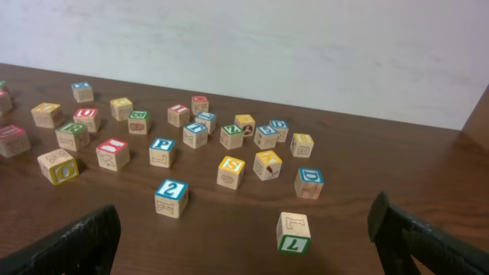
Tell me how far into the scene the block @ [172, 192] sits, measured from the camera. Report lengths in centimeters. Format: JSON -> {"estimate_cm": 28.3}
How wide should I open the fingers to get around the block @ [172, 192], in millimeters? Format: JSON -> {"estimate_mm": 39}
